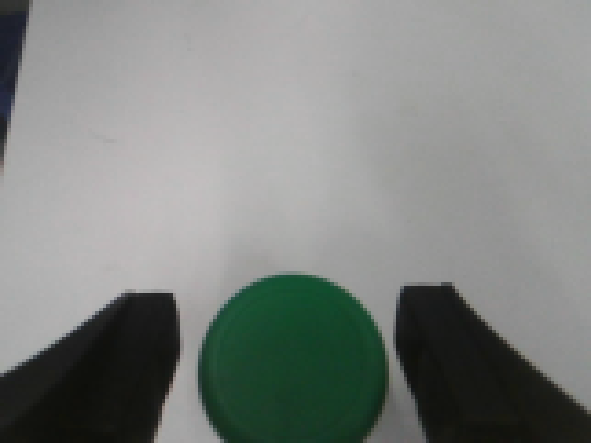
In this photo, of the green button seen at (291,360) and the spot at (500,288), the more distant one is the spot at (500,288).
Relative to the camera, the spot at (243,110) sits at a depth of 9.1 inches.
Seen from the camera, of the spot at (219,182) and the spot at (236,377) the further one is the spot at (219,182).
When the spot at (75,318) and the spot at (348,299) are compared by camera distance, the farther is the spot at (75,318).
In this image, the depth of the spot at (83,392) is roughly 3.0 inches.
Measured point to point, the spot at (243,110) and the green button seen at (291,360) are 6.0 inches apart.
